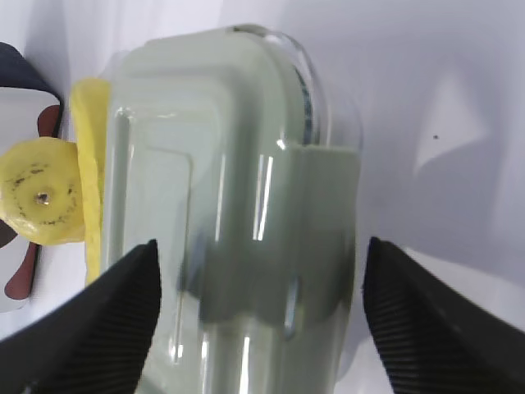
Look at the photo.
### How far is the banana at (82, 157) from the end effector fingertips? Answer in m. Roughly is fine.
about 0.15 metres

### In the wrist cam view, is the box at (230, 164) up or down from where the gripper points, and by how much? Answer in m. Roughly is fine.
up: 0.04 metres

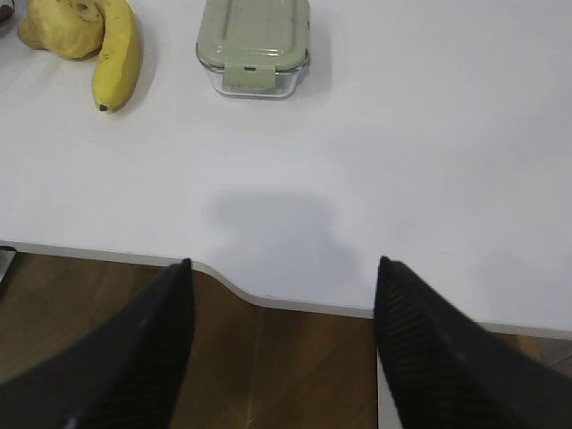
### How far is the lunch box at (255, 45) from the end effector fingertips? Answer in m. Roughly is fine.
about 0.31 metres

